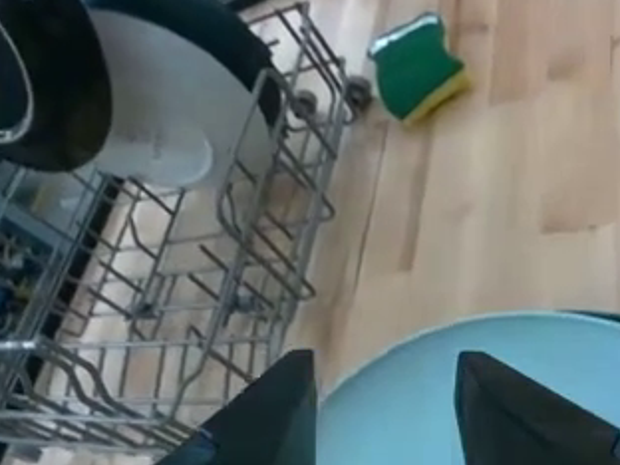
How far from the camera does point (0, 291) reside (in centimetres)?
269.0

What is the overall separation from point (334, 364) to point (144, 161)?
240 mm

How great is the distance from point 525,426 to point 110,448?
0.478 metres

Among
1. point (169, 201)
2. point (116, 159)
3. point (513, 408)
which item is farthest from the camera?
point (169, 201)

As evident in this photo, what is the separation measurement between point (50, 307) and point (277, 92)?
0.341 m

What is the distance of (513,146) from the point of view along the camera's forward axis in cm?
44.9

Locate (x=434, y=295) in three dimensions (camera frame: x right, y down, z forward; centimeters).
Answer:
(8.1, 4.1, 41.6)

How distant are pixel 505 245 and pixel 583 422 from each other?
0.342 meters

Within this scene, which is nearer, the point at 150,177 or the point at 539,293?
the point at 539,293

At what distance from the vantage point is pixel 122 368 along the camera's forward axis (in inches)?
21.33

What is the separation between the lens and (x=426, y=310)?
413 millimetres

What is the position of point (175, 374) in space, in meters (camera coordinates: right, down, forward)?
(-0.105, 0.112, 0.505)

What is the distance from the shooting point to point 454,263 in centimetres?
42.2

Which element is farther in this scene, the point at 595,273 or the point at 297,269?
the point at 297,269

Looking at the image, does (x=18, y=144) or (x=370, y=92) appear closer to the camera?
(x=18, y=144)

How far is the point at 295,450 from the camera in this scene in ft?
0.261

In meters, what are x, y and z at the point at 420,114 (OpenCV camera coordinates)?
(0.088, -0.093, 0.514)

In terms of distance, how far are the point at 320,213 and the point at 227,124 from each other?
0.102 metres

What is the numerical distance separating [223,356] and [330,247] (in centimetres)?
11.6

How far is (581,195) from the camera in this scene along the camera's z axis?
0.395m

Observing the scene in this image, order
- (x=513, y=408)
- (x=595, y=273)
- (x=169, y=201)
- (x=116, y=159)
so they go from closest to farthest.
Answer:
(x=513, y=408) → (x=595, y=273) → (x=116, y=159) → (x=169, y=201)

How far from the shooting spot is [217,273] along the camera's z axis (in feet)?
1.768

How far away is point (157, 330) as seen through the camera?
542mm
